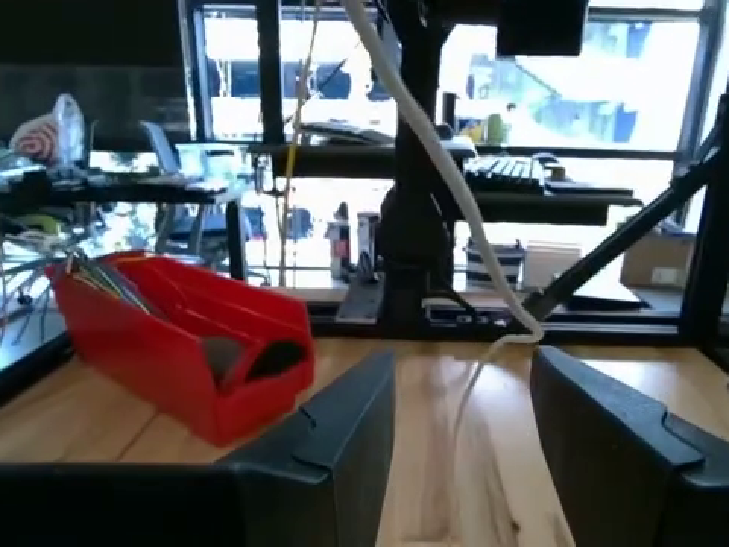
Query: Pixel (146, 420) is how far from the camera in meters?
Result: Somewhere near 0.45 m.
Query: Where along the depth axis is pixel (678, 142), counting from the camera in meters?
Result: Estimated at 3.16 m.
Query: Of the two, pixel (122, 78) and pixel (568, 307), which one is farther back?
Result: Pixel (122, 78).
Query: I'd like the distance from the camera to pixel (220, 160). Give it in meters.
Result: It's about 2.49 m away.
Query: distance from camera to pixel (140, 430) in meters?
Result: I'd say 0.44 m.
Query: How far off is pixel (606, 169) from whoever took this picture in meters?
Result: Looks like 3.29 m.
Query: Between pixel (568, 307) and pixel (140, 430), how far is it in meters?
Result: Roughly 0.55 m in a straight line.
